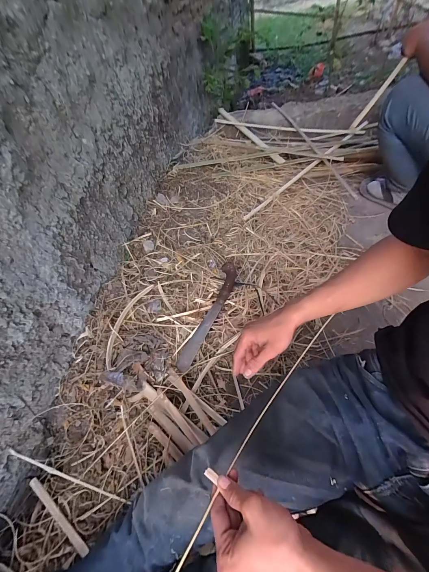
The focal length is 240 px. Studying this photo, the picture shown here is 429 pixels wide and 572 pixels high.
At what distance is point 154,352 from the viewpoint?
2.648ft

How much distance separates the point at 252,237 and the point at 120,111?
0.77 meters

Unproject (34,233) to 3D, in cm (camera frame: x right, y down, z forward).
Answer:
(-48.8, -14.2, 66.3)

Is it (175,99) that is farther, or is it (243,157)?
(175,99)

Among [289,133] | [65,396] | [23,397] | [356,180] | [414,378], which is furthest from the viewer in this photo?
[289,133]

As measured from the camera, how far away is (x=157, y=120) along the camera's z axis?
52.12 inches

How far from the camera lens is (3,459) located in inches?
24.07

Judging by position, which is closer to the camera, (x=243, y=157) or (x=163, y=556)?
(x=163, y=556)

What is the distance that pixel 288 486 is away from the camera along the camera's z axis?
385mm

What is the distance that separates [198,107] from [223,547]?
2.46 m

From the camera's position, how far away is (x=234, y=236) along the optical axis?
3.610 ft

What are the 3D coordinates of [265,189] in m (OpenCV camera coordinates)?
(0.264, -0.502, 1.264)

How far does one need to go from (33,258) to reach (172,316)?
1.420ft

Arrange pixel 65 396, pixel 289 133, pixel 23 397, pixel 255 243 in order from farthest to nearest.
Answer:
pixel 289 133, pixel 255 243, pixel 65 396, pixel 23 397

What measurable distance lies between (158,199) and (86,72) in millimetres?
516

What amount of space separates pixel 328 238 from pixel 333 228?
0.07 meters

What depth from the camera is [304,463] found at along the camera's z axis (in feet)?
1.24

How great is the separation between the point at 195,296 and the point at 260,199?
0.65 metres

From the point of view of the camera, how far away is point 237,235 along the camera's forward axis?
110.3 cm

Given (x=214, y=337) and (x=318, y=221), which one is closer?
(x=214, y=337)

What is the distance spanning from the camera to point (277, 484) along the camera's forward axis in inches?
15.26

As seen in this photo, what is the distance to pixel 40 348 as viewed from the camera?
0.70 meters

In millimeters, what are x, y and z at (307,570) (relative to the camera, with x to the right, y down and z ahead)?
(88, 267, 229)
